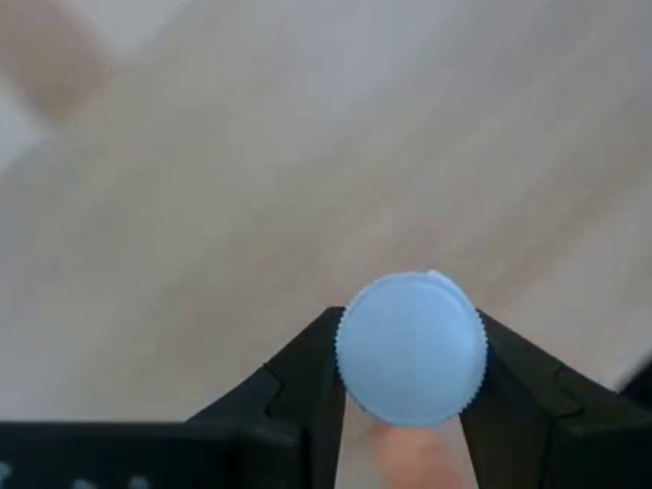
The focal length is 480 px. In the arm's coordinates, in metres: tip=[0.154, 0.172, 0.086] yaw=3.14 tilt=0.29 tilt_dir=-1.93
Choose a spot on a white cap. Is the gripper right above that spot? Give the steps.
White cap: at (411, 348)
Spot straight below the gripper: (396, 328)
Offset right in the picture: about -0.004 m
Offset up in the picture: about 0.004 m
Picture right, in the arm's axes = (cos(yaw), sin(yaw)) = (cos(3.14), sin(3.14)) = (-1.000, 0.002)
Picture up, in the arm's axes = (-sin(yaw), cos(yaw)) = (-0.002, -1.000)
Move = offset right * picture right + offset up * picture up = -0.004 * (-1.000, 0.002) + 0.004 * (-0.002, -1.000) = (0.004, -0.004) m
Goal = tip + move = (0.154, 0.172) + (0.004, -0.004) = (0.158, 0.168) m
Length of the move = sqrt(0.004^2 + (-0.004)^2) = 0.006 m
Lined up (within 0.02 m)? 0.006 < 0.02, so yes
